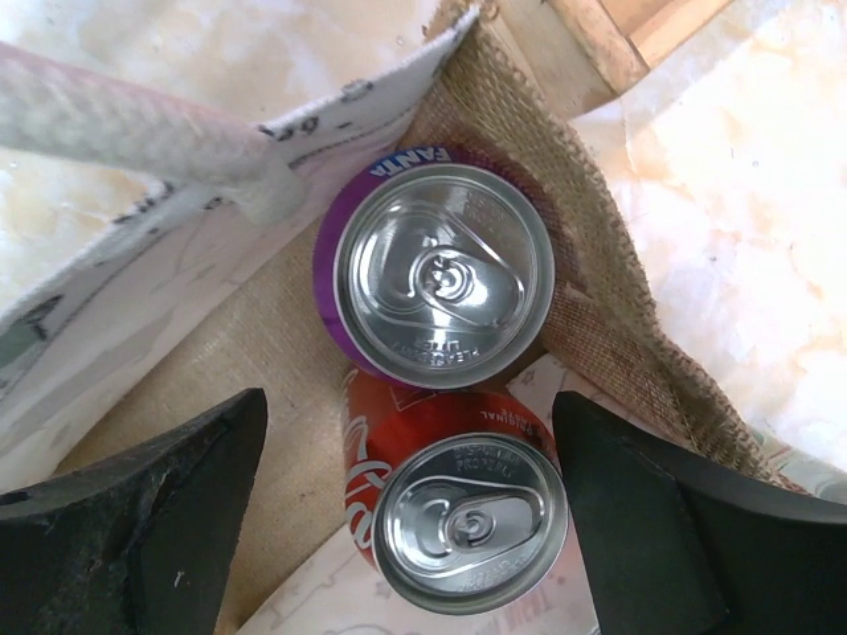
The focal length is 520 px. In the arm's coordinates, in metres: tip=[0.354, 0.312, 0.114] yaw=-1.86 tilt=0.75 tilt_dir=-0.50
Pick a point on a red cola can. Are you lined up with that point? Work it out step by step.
Red cola can: pixel (457, 506)
Spot straight below the gripper: (410, 392)
Error right in the image ≈ 0.010 m
Error up in the image ≈ -0.025 m
Image right, in the arm's axes = (cos(yaw), sin(yaw)) = (cos(-1.86), sin(-1.86)) = (-0.285, -0.958)
Image up, in the arm's axes = (-sin(yaw), cos(yaw)) = (0.958, -0.285)
Move = error right × image right + error up × image up = 0.010 × (-0.285, -0.958) + (-0.025) × (0.958, -0.285) = (-0.027, -0.002) m
New position = tip + move = (0.354, 0.312) + (-0.027, -0.002) = (0.327, 0.310) m
Length of the move = √((-0.027)² + (-0.002)²) = 0.027 m
Lined up (within 0.02 m)? 0.027 ≥ 0.02, so no
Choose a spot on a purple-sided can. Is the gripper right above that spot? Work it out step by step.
Purple-sided can: pixel (433, 261)
Spot straight below the gripper: (410, 392)
Error right in the image ≈ 0.002 m
Error up in the image ≈ 0.038 m
Image right, in the arm's axes = (cos(yaw), sin(yaw)) = (cos(-1.86), sin(-1.86)) = (-0.285, -0.958)
Image up, in the arm's axes = (-sin(yaw), cos(yaw)) = (0.958, -0.285)
Move = error right × image right + error up × image up = 0.002 × (-0.285, -0.958) + 0.038 × (0.958, -0.285) = (0.036, -0.013) m
New position = tip + move = (0.354, 0.312) + (0.036, -0.013) = (0.390, 0.299) m
Length of the move = √(0.036² + (-0.013)²) = 0.038 m
Lined up (within 0.02 m)? 0.038 ≥ 0.02, so no
